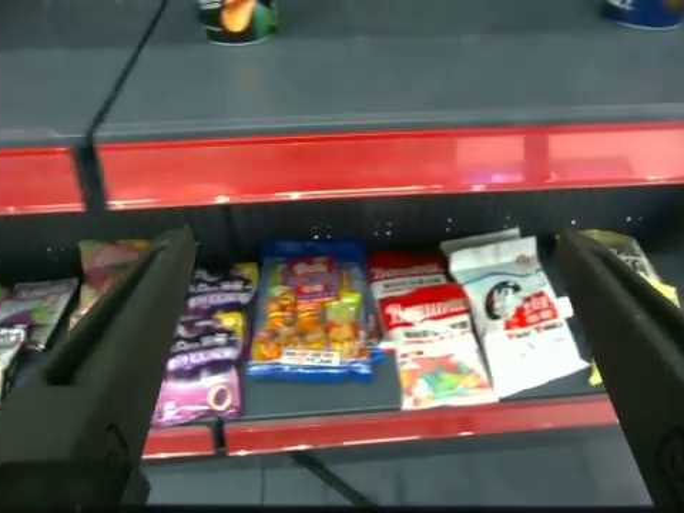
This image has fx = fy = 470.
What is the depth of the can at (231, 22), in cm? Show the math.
Physical span ≈ 6.0 cm
Edge pixels: (203, 22), (277, 22)
Span in pixels = 277 - 203 = 74 px
Depth = focal length * physical span / span in pixels = 470 * 6.0 / 74 = 38.1 cm
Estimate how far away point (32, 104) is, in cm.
31.7
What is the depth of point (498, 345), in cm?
63.2
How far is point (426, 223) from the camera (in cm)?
76.0
